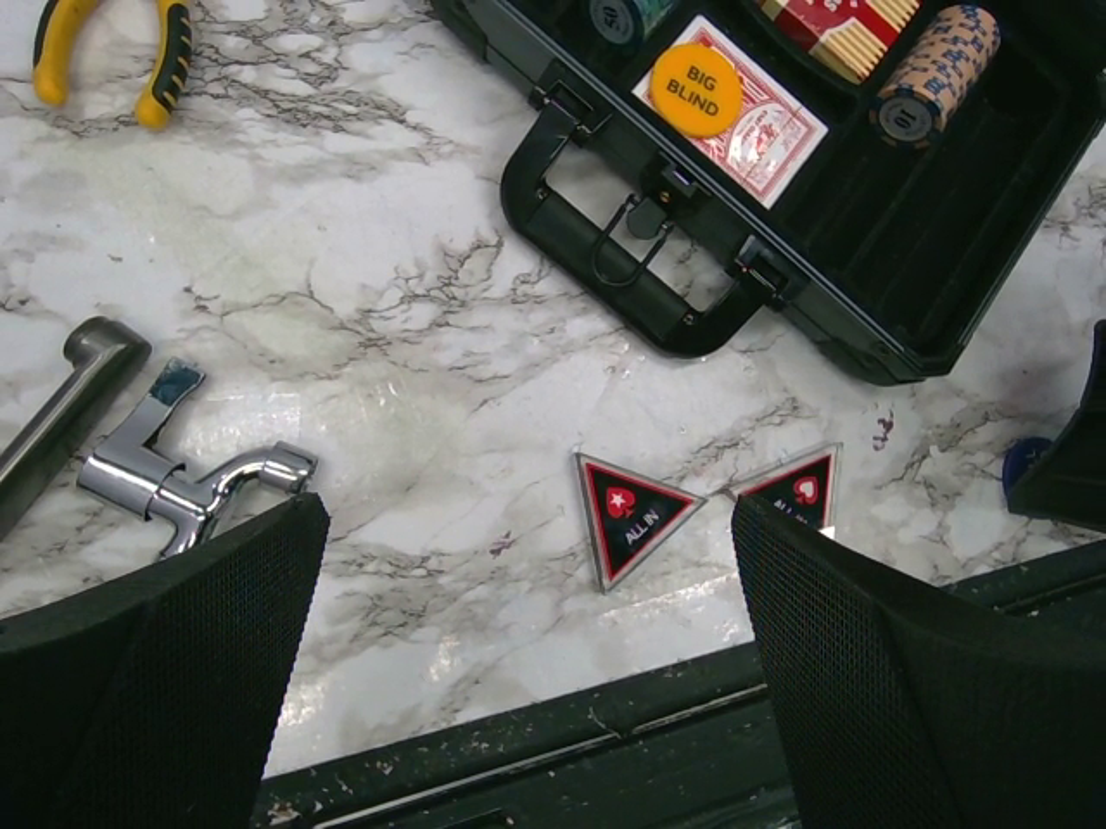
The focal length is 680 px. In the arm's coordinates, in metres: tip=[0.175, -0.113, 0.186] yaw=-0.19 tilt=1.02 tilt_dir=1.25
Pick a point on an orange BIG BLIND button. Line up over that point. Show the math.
Orange BIG BLIND button: at (702, 90)
Where the gripper would land: (466, 510)
Gap right in the image ≈ 0.111 m
Gap up in the image ≈ 0.208 m
Image right, in the arm's axes = (cos(yaw), sin(yaw)) = (cos(-0.19), sin(-0.19)) = (0.982, -0.189)
Image up, in the arm's axes = (-sin(yaw), cos(yaw)) = (0.189, 0.982)
Move = gap right × image right + gap up × image up = 0.111 × (0.982, -0.189) + 0.208 × (0.189, 0.982) = (0.148, 0.183) m
Target = tip + move = (0.175, -0.113) + (0.148, 0.183) = (0.323, 0.070) m
Length of the move = √(0.148² + 0.183²) = 0.235 m
Lined up before the move (within 0.02 m)? 0.235 ≥ 0.02, so no
